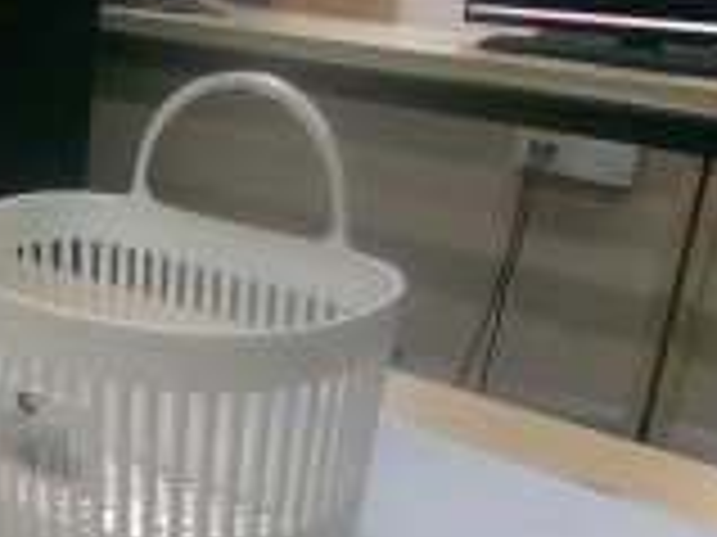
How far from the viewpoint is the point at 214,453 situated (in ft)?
0.901

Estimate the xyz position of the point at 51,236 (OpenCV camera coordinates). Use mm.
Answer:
(-120, -12, 373)

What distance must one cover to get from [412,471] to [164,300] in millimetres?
123

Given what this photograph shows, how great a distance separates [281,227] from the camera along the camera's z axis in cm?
170.7

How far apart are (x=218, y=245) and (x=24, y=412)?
4.45 inches

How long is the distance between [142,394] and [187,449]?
0.84 inches

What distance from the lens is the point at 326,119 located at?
1.616 meters

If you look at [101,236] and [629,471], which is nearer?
[101,236]

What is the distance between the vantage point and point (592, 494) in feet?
1.313

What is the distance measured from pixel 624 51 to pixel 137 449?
5.152 ft

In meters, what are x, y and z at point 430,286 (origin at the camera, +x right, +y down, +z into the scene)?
(0.111, 0.031, 1.602)

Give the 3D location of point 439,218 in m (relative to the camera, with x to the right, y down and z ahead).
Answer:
(0.122, -0.076, 1.570)

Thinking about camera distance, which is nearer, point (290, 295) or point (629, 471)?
point (290, 295)

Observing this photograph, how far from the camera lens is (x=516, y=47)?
165.0 cm

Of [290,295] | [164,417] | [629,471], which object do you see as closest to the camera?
[164,417]

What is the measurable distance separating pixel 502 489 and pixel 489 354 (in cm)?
120.3

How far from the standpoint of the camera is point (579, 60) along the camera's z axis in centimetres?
154.0

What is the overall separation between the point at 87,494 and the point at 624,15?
1.644 metres

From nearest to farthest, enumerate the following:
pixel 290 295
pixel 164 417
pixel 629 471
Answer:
pixel 164 417, pixel 290 295, pixel 629 471

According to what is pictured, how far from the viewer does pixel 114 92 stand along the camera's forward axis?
179.2 centimetres

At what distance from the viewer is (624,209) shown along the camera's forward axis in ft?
4.774

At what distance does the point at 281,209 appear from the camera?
5.591 feet
